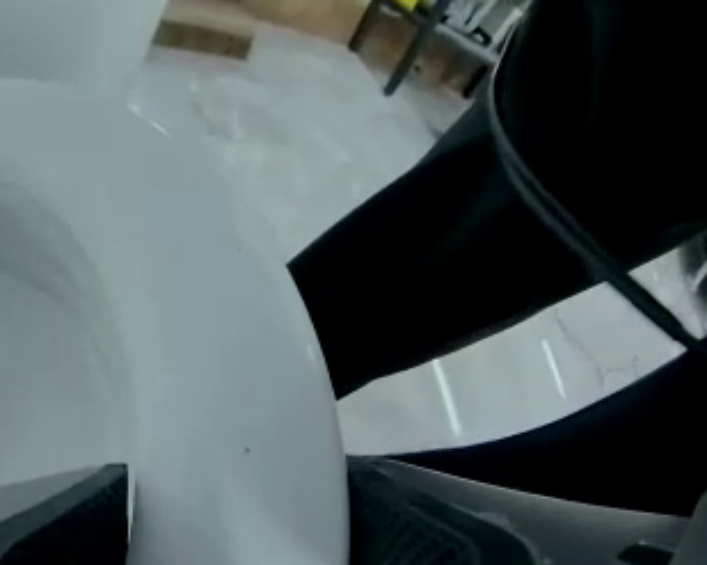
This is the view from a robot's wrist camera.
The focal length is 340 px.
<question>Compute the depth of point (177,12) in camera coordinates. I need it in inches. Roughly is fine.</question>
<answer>35 in</answer>
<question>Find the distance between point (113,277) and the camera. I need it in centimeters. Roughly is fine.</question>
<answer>8 cm</answer>
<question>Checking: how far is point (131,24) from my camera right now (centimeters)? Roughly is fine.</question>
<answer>45 cm</answer>
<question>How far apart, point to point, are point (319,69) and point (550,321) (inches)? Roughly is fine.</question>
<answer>53 in</answer>
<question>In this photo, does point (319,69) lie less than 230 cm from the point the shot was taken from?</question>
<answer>yes</answer>
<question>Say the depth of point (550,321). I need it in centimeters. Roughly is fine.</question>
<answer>135 cm</answer>
